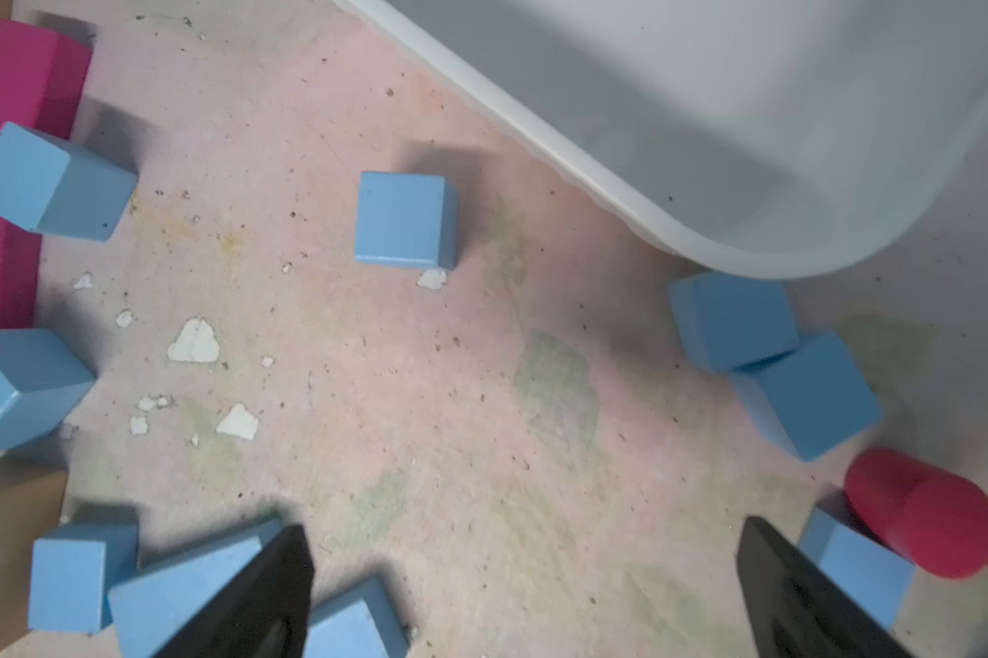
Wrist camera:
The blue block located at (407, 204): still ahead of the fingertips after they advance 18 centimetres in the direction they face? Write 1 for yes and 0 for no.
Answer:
0
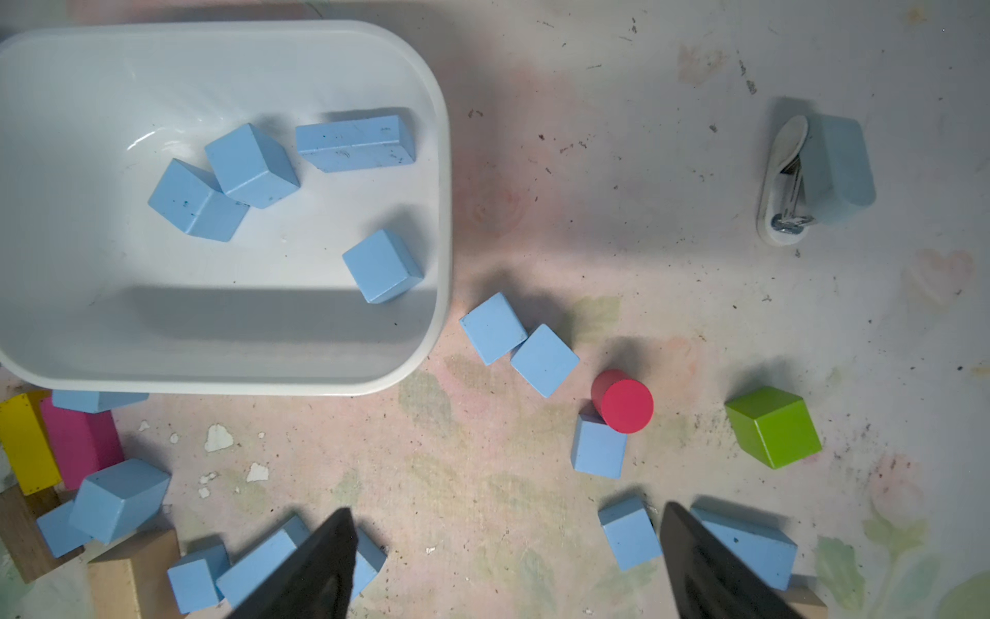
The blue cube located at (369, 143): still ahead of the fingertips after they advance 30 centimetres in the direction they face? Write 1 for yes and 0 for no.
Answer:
0
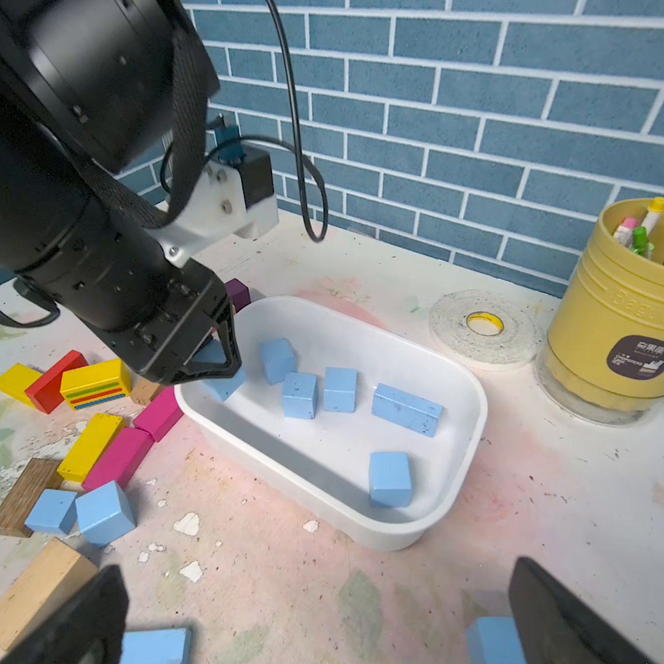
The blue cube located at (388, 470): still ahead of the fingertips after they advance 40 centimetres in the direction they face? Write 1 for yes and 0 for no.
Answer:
0
